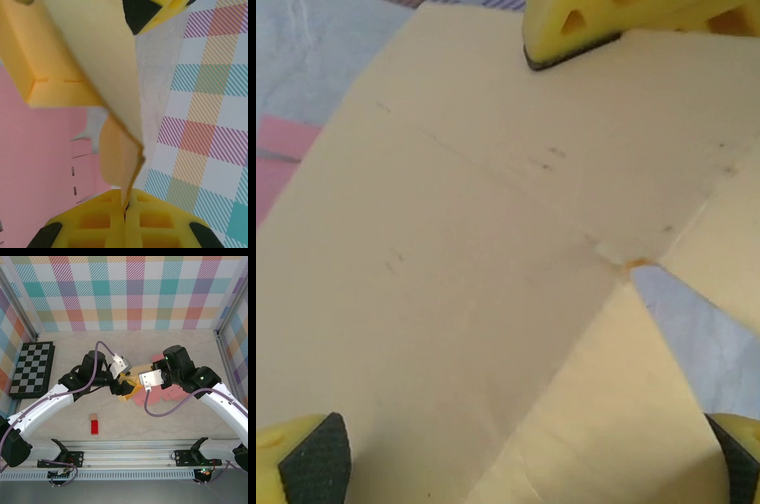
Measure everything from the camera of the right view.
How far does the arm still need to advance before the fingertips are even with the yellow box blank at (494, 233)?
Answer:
Approximately 16 millimetres.
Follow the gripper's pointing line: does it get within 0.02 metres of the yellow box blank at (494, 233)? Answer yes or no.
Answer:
No.
